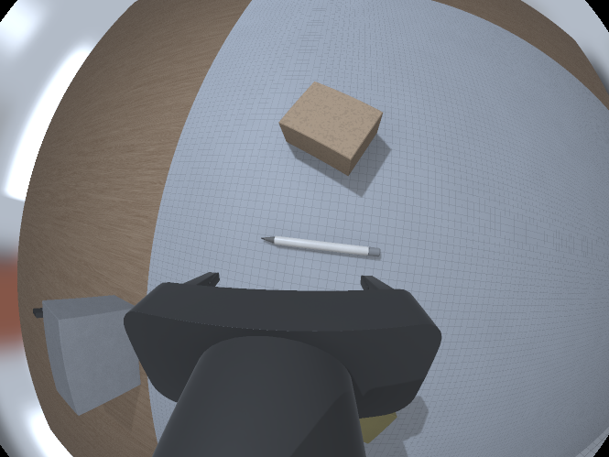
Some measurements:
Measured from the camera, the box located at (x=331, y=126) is 198 mm away.
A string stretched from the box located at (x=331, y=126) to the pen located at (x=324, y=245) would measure 113 mm.
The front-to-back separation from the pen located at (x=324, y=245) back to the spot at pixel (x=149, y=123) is 970 mm.
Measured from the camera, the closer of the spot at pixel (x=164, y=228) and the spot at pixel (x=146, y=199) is the spot at pixel (x=164, y=228).
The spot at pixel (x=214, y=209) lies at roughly 245 mm from the camera.
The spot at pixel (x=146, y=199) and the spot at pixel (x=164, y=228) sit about 1119 mm from each other.
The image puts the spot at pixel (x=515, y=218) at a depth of 199 mm.
